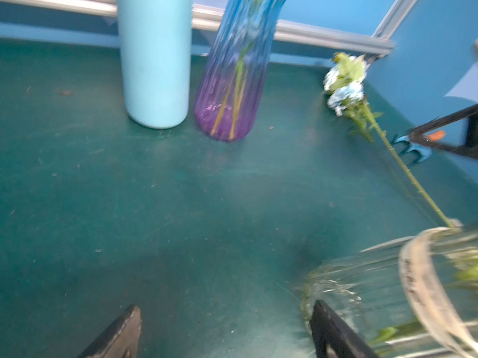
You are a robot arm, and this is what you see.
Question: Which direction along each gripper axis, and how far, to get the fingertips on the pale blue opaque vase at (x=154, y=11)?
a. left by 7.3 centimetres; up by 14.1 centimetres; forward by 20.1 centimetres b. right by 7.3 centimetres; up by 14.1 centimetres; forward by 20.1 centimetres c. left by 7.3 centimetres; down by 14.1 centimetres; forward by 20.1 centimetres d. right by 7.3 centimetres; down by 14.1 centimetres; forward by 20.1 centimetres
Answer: a. left by 7.3 centimetres; up by 14.1 centimetres; forward by 20.1 centimetres

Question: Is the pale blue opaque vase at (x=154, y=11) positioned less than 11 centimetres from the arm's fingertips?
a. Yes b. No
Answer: b. No

